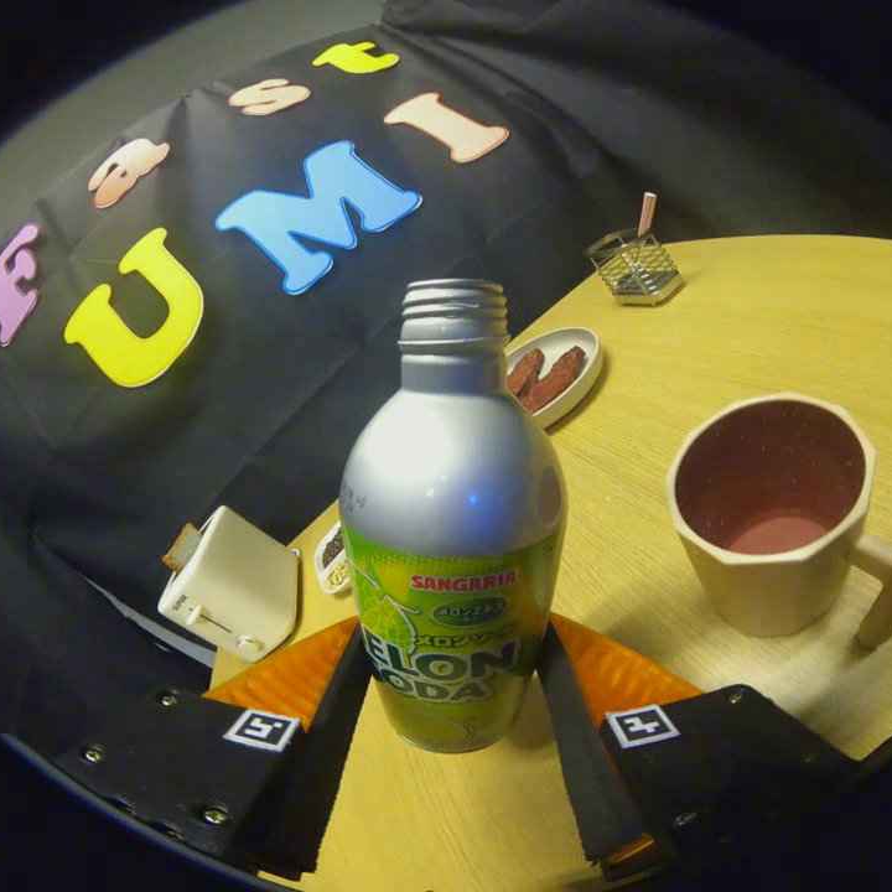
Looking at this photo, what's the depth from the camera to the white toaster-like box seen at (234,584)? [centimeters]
Roughly 36.9 cm.
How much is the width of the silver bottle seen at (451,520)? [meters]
Best guess: 0.054 m.
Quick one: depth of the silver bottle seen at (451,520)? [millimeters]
84 mm.
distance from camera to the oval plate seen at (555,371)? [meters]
Roughly 0.457 m from the viewpoint.
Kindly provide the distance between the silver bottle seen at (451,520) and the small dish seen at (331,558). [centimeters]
About 41.6 cm, straight-line.
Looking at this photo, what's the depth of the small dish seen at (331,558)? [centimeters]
About 45.5 cm.
